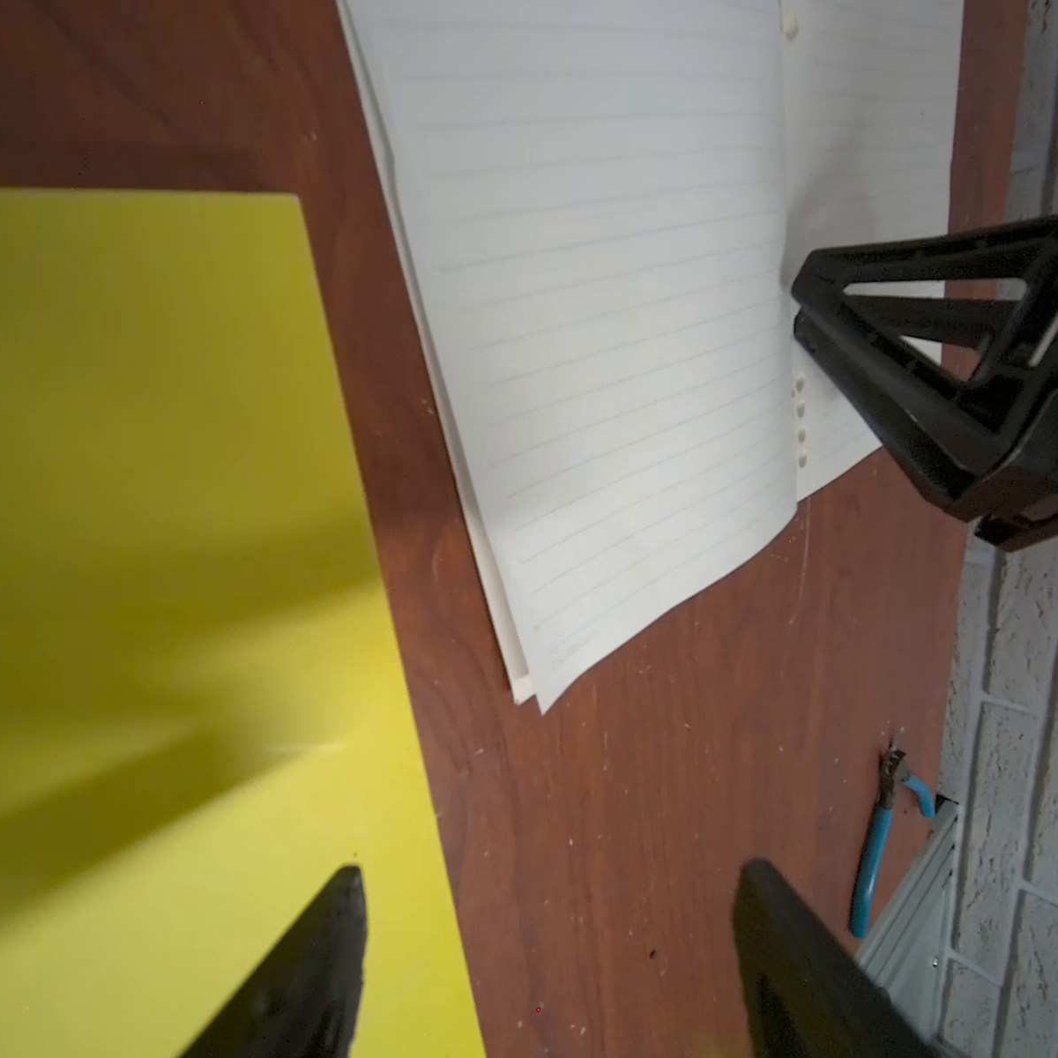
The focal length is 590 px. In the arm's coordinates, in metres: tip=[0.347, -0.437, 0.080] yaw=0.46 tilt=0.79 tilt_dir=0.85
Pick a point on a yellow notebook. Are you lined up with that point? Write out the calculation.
Yellow notebook: at (70, 721)
Going straight down, the gripper lands at: (398, 739)
Error right in the image ~ -0.054 m
Error up in the image ~ 0.024 m
Image right, in the arm's axes = (cos(yaw), sin(yaw)) = (cos(0.46), sin(0.46)) = (0.896, 0.444)
Image up, in the arm's axes = (-sin(yaw), cos(yaw)) = (-0.444, 0.896)
Move = error right * image right + error up * image up = -0.054 * (0.896, 0.444) + 0.024 * (-0.444, 0.896) = (-0.059, -0.002) m
Goal = tip + move = (0.347, -0.437) + (-0.059, -0.002) = (0.288, -0.439) m
Length of the move = sqrt((-0.059)**2 + (-0.002)**2) = 0.059 m
Lined up (within 0.02 m)? 0.059 >= 0.02, so no
